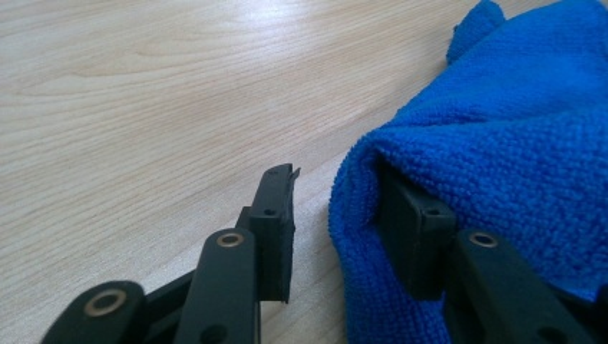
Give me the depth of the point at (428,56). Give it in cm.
18.4 centimetres
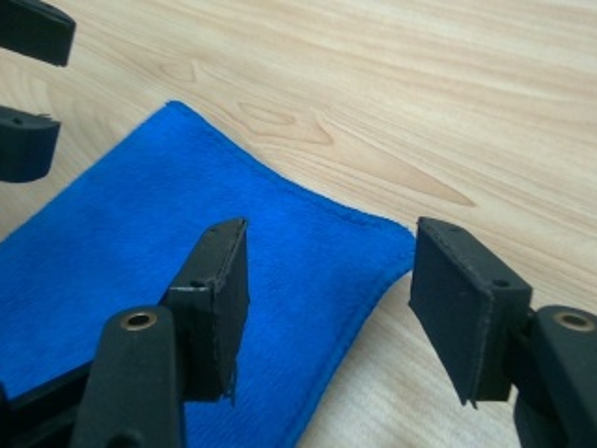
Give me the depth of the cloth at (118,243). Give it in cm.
17.8 centimetres
